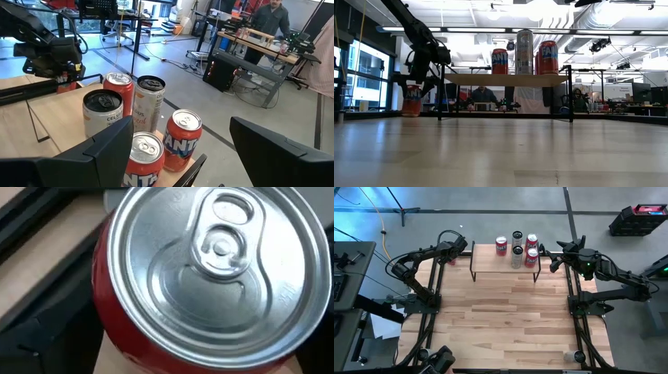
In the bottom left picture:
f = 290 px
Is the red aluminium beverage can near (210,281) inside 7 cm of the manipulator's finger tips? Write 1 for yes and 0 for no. 1
